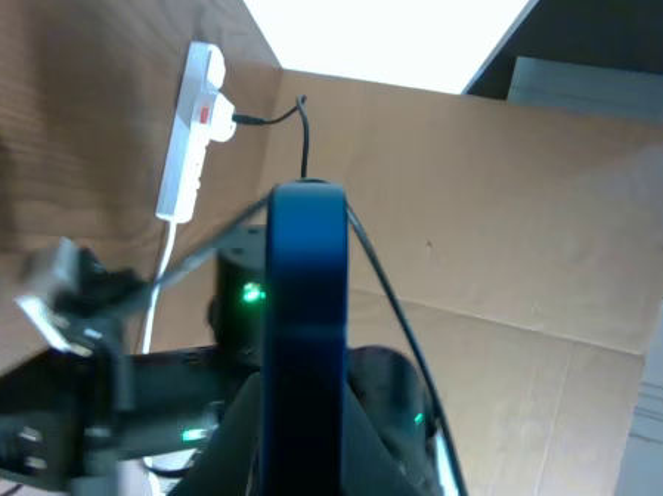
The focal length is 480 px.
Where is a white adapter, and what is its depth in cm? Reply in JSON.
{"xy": [203, 121], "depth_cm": 52.6}
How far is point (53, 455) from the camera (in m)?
0.24
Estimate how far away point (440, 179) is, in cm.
90.1
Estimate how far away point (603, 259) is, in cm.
83.9
